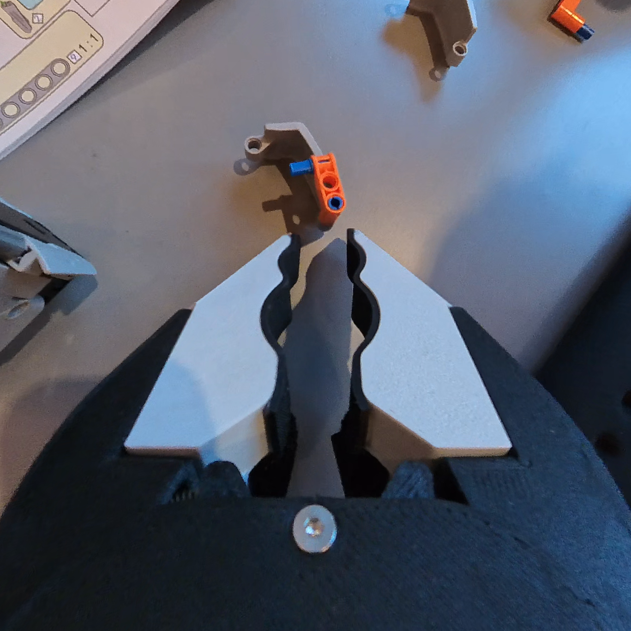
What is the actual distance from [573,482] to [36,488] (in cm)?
8.5

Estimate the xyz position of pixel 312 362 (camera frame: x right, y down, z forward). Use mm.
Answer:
(-1, 17, 153)

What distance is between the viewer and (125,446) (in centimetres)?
6.9

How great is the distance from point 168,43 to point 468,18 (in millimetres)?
134

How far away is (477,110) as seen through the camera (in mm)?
171

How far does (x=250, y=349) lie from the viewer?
0.280ft

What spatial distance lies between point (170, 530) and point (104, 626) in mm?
10

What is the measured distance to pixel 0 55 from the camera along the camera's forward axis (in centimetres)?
13.7

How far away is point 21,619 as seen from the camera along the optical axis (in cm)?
4.9

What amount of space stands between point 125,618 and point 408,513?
3.6 cm

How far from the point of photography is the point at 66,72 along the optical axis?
0.139 m

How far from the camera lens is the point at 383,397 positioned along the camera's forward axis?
0.244 feet

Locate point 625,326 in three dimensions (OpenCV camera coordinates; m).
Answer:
(0.131, 0.003, 0.153)

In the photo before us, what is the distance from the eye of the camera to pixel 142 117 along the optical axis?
0.486 ft

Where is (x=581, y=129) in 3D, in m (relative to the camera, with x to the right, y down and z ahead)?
(0.140, -0.098, 0.179)

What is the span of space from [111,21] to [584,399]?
239 mm

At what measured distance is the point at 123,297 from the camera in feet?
0.472
